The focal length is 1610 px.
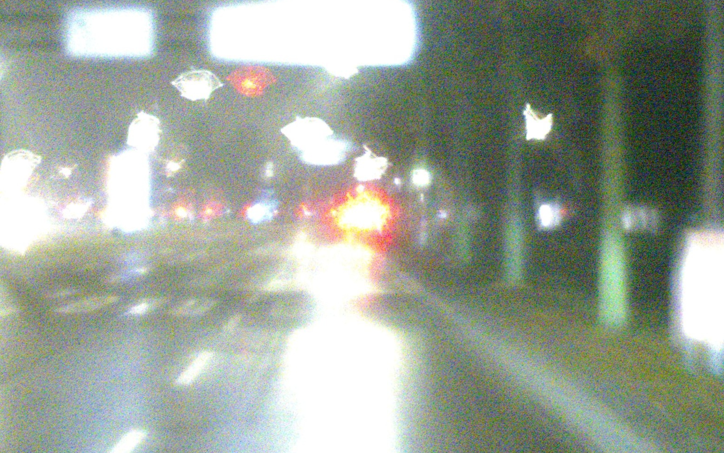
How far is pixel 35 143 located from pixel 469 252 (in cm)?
1185

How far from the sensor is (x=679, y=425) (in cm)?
1024

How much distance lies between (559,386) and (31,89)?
102 ft

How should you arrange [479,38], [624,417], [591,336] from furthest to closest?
[479,38]
[591,336]
[624,417]

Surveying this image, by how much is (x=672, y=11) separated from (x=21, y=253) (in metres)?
25.7

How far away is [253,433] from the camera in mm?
42946

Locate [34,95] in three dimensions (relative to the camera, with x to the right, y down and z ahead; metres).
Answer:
(-8.63, -3.42, 42.40)

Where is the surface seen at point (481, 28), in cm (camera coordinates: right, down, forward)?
(279, -460, 3769)

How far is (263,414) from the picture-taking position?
141 ft

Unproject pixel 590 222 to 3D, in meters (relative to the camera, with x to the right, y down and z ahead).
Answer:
(8.89, -0.13, 62.64)

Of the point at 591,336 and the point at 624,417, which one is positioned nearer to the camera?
the point at 624,417

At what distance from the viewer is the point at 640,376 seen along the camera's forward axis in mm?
13759

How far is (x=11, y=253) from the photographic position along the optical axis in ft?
132

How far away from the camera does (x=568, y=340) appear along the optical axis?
1705 cm

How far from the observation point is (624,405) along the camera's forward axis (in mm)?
11505

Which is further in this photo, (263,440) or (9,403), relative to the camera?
(263,440)

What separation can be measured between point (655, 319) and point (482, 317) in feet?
7.37

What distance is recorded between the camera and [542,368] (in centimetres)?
1464

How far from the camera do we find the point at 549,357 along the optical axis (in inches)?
594

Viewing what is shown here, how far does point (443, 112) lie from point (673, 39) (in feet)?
102

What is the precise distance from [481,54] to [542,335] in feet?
68.5

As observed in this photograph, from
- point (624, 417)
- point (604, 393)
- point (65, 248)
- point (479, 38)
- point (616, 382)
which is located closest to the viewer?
point (624, 417)
